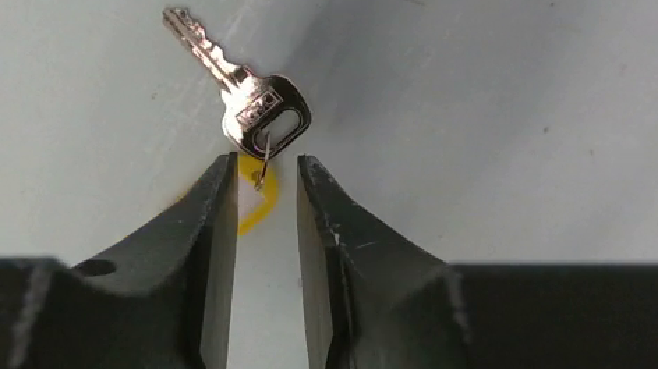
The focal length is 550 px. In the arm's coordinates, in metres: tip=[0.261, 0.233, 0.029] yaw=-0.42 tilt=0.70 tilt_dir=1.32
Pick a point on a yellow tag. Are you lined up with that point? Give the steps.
Yellow tag: pixel (254, 205)
Where the gripper would land if lowered vertically: (275, 150)
Offset right in the image ≈ -0.007 m
Offset up in the image ≈ -0.018 m
Image right, in the arm's axes = (cos(yaw), sin(yaw)) = (cos(-0.42), sin(-0.42)) = (0.913, -0.408)
Image up, in the arm's axes = (-sin(yaw), cos(yaw)) = (0.408, 0.913)
Move = offset right × image right + offset up × image up = -0.007 × (0.913, -0.408) + (-0.018) × (0.408, 0.913) = (-0.014, -0.014) m
New position = tip + move = (0.261, 0.233) + (-0.014, -0.014) = (0.247, 0.219) m
Distance to move = √((-0.014)² + (-0.014)²) = 0.01980 m
Lined up (within 0.02 m)? 0.01980 < 0.02, so yes
